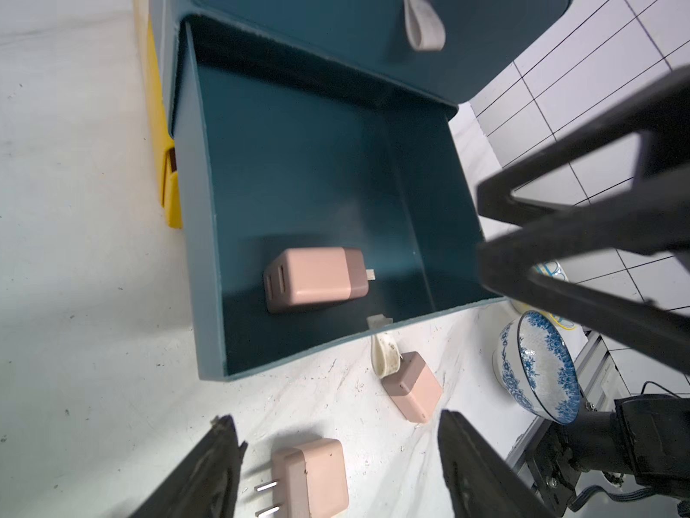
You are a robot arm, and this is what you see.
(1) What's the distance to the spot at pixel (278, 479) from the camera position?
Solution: 7.6 in
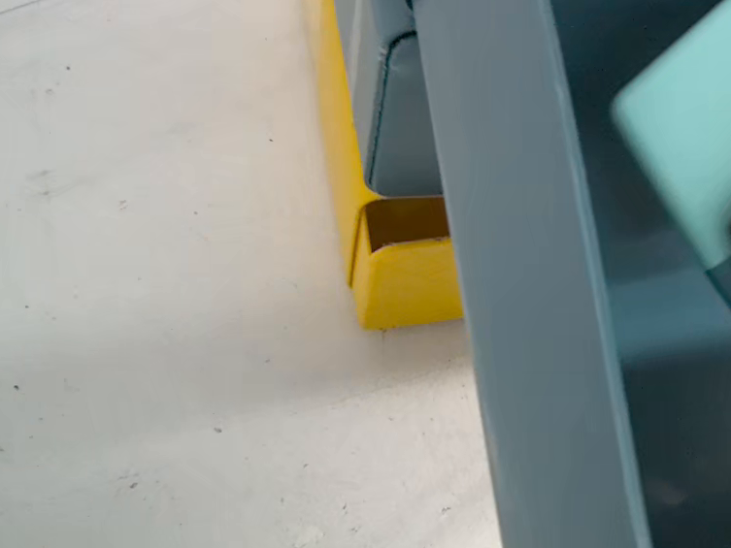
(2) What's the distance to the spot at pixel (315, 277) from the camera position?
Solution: 11.5 in
